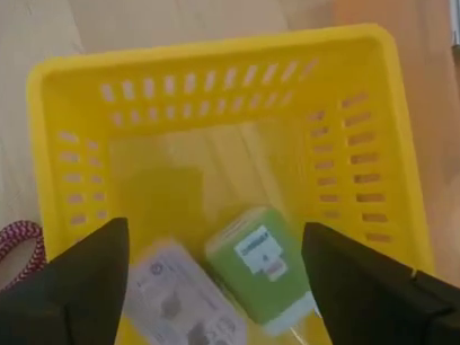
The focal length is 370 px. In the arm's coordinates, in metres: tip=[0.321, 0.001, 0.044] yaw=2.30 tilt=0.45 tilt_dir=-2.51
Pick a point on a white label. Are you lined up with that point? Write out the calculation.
White label: at (257, 262)
Where the gripper would land: (208, 232)
Gap right in the picture ~ 0.015 m
Gap up in the picture ~ -0.009 m
Picture right, in the arm's axes = (cos(yaw), sin(yaw)) = (cos(2.30), sin(2.30)) = (-0.666, 0.746)
Picture up, in the arm's axes = (-sin(yaw), cos(yaw)) = (-0.746, -0.666)
Move = gap right * picture right + gap up * picture up = 0.015 * (-0.666, 0.746) + (-0.009) * (-0.746, -0.666) = (-0.003, 0.017) m
New position = tip + move = (0.321, 0.001) + (-0.003, 0.017) = (0.318, 0.018) m
Length of the move = sqrt((-0.003)**2 + 0.017**2) = 0.017 m
Lined up (within 0.02 m)? 0.017 < 0.02, so yes
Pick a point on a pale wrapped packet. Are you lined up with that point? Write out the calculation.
Pale wrapped packet: at (179, 312)
Where the gripper would land: (208, 232)
Gap right in the picture ~ -0.013 m
Gap up in the picture ~ -0.025 m
Picture right, in the arm's axes = (cos(yaw), sin(yaw)) = (cos(2.30), sin(2.30)) = (-0.666, 0.746)
Picture up, in the arm's axes = (-sin(yaw), cos(yaw)) = (-0.746, -0.666)
Move = gap right * picture right + gap up * picture up = -0.013 * (-0.666, 0.746) + (-0.025) * (-0.746, -0.666) = (0.027, 0.007) m
New position = tip + move = (0.321, 0.001) + (0.027, 0.007) = (0.348, 0.008) m
Length of the move = sqrt(0.027**2 + 0.007**2) = 0.028 m
Lined up (within 0.02 m)? 0.028 >= 0.02, so no
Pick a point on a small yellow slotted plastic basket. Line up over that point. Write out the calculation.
Small yellow slotted plastic basket: at (215, 71)
Where the gripper would land: (208, 232)
Gap right in the picture ~ -0.002 m
Gap up in the picture ~ 0.054 m
Picture right, in the arm's axes = (cos(yaw), sin(yaw)) = (cos(2.30), sin(2.30)) = (-0.666, 0.746)
Picture up, in the arm's axes = (-sin(yaw), cos(yaw)) = (-0.746, -0.666)
Move = gap right * picture right + gap up * picture up = -0.002 * (-0.666, 0.746) + 0.054 * (-0.746, -0.666) = (-0.039, -0.037) m
New position = tip + move = (0.321, 0.001) + (-0.039, -0.037) = (0.282, -0.036) m
Length of the move = sqrt((-0.039)**2 + (-0.037)**2) = 0.054 m
Lined up before the move (within 0.02 m)? 0.054 >= 0.02, so no
